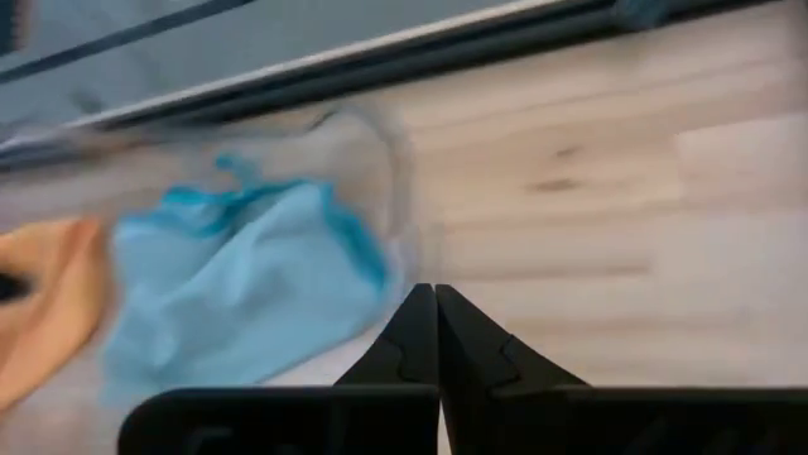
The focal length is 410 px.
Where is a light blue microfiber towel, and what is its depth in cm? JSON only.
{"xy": [250, 267], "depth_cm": 24.4}
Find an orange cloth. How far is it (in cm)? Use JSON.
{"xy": [52, 252], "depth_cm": 33.6}
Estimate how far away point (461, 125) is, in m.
0.257
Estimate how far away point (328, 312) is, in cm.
24.9
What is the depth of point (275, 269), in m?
0.245
